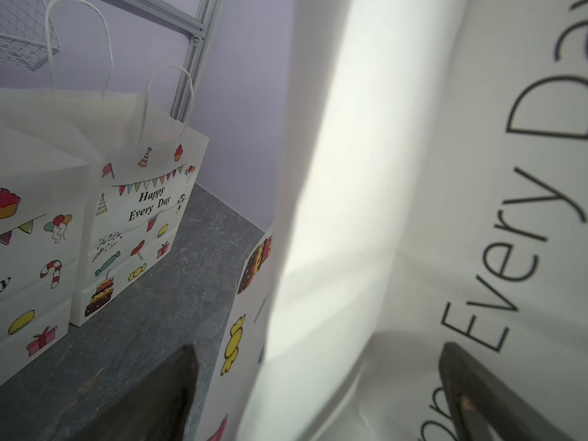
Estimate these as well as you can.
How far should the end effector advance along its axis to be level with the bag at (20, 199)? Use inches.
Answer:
around 5.2 in
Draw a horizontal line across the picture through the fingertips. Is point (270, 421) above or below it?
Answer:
below
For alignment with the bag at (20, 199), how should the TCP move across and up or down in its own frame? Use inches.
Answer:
left 9.8 in, up 0.2 in
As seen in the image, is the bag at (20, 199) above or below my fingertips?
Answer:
above
